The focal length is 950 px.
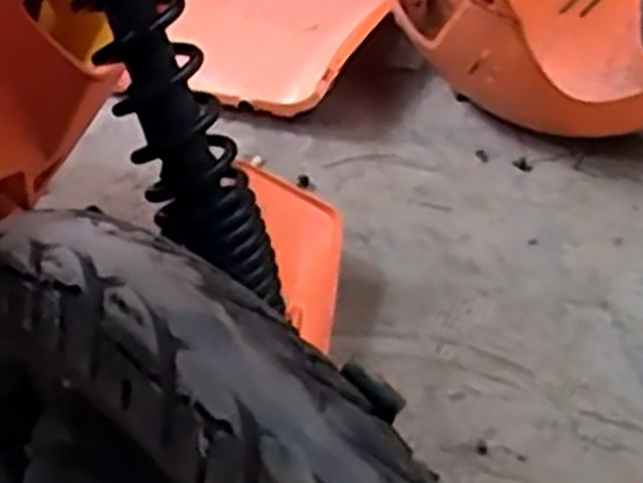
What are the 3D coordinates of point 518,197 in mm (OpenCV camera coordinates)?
(192, -43, 918)

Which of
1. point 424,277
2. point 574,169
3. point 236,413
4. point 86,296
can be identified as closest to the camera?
point 236,413

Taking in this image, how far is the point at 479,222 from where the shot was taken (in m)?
0.896

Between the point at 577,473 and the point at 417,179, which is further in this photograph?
the point at 417,179

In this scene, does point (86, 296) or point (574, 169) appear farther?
point (574, 169)

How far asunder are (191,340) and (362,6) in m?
0.837

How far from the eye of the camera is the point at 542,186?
3.038 ft

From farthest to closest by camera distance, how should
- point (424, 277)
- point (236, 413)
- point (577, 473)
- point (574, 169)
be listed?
point (574, 169), point (424, 277), point (577, 473), point (236, 413)

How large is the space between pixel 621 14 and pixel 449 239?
0.309 m

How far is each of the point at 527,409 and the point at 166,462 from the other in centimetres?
48.9

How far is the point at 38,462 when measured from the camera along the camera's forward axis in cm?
42.8

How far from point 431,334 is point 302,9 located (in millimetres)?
504

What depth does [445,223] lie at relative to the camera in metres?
0.906

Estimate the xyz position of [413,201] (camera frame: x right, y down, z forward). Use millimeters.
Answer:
(91, -40, 939)

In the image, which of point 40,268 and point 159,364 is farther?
point 40,268

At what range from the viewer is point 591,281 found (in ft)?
2.699

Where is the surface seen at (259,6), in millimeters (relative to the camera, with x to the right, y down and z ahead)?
(-78, -294, 1180)

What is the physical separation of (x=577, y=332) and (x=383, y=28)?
1.555ft

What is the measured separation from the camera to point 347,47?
3.299 ft

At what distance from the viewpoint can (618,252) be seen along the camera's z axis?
0.845 metres

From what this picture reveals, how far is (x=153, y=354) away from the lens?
0.294 meters

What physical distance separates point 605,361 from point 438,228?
21.3 cm

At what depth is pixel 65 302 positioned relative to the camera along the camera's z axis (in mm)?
318
